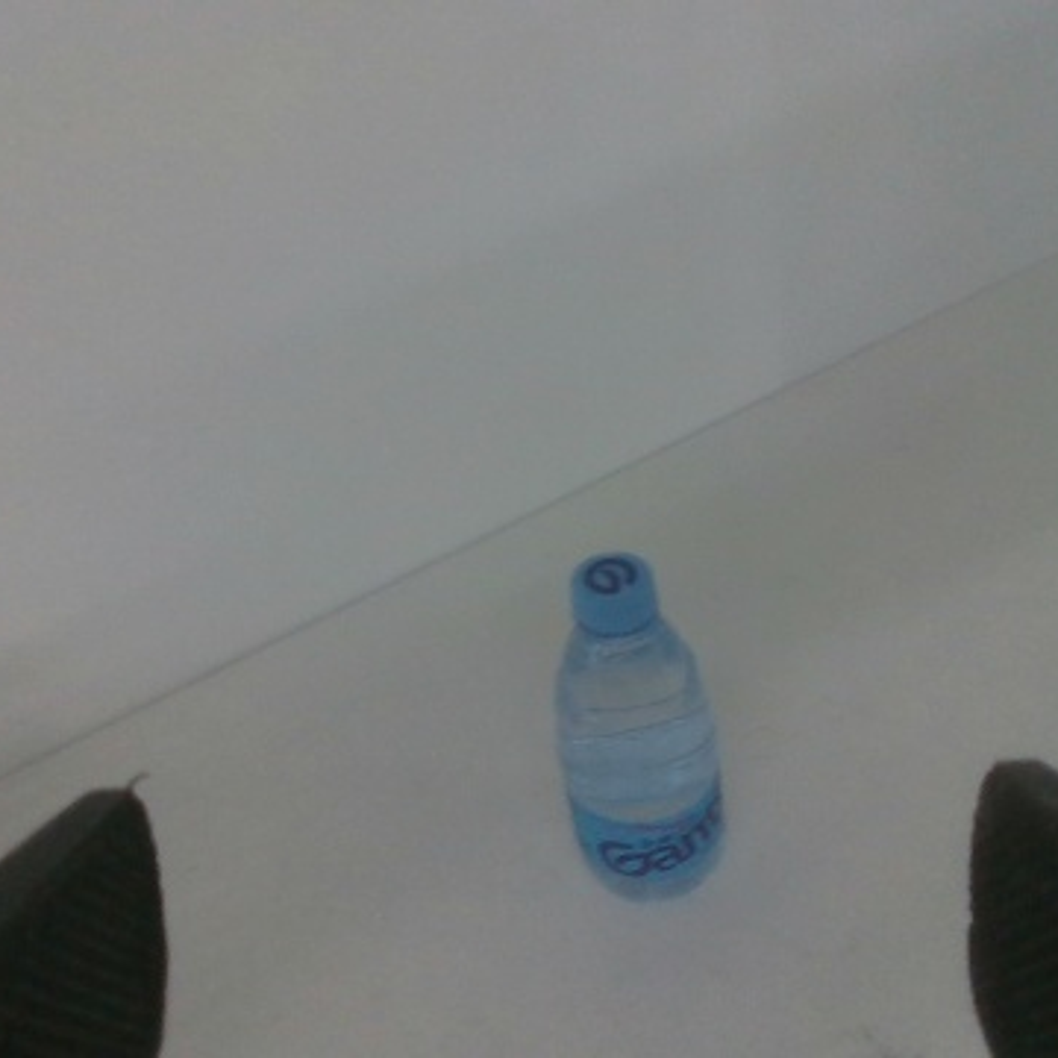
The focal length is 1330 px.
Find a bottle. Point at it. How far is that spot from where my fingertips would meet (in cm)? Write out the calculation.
Where the fingertips would meet: at (583, 855), depth ~ 11.9 cm
Bottle: at (639, 762), depth ~ 49.7 cm
Forward = object depth - fingertip depth = 49.7 - 11.9 = 37.8 cm
Right of the fingertips ~ 3.3 cm
Down from the fingertips ~ 5.6 cm
Distance = sqrt(forward**2 + right**2 + down**2) = sqrt(37.8**2 + 3.3**2 + 5.6**2) = 38.4 cm
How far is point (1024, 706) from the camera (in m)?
0.60
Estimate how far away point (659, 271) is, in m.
0.72
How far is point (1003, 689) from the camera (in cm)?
61.5
